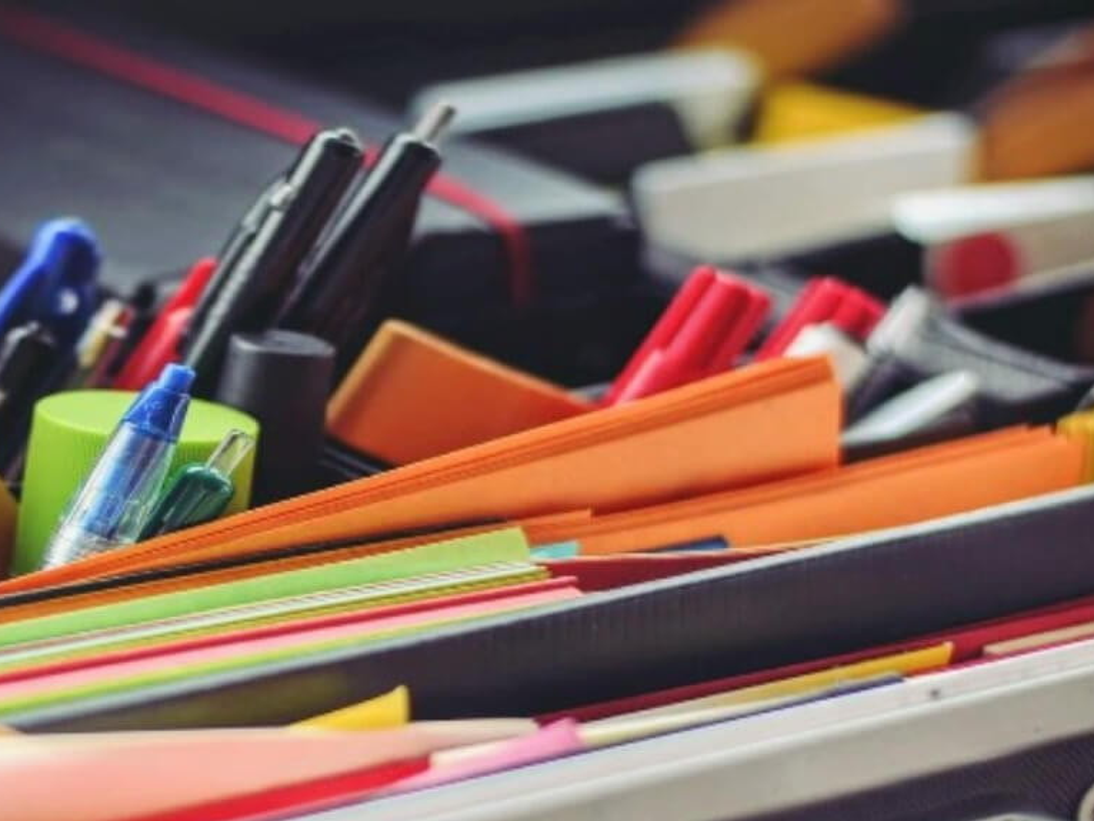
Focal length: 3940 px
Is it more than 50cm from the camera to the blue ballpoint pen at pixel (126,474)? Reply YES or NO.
YES
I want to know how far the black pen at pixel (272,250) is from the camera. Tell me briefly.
Somewhere near 91.2cm.
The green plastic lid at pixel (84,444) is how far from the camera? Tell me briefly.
Roughly 86.3cm.
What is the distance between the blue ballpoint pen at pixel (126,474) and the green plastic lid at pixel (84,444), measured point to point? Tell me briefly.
It comes to 2.4cm.
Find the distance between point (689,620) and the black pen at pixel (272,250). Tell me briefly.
Estimated: 14.2cm.
